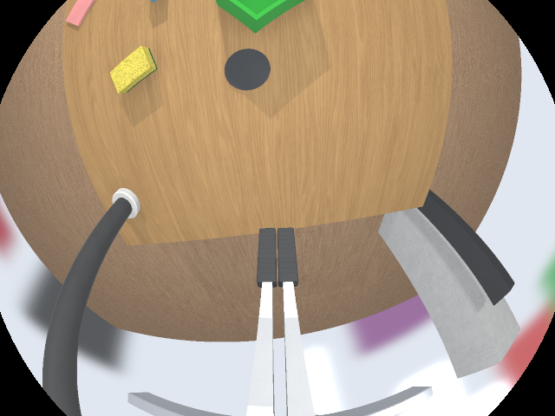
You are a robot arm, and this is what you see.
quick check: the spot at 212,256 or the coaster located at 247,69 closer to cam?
The coaster located at 247,69, I think.

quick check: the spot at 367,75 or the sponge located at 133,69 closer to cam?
The sponge located at 133,69, I think.

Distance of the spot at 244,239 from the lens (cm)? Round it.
The depth is 138 centimetres.

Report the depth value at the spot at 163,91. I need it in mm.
It's roughly 268 millimetres from the lens.

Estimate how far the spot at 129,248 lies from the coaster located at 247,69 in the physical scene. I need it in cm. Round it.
About 178 centimetres.

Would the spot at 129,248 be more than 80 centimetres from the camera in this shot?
Yes.

